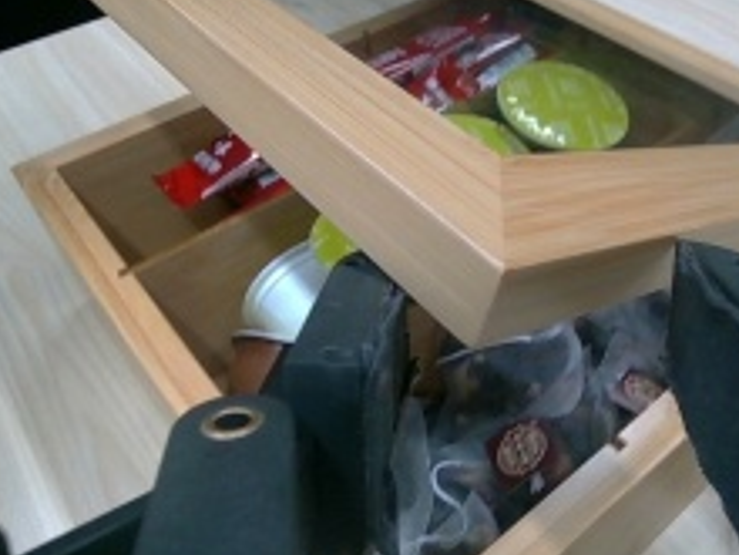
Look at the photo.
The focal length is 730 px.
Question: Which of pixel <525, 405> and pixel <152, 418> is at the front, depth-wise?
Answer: Pixel <525, 405>.

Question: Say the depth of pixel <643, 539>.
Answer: Approximately 8.6 inches.

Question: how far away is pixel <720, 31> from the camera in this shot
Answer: Approximately 17.4 inches.

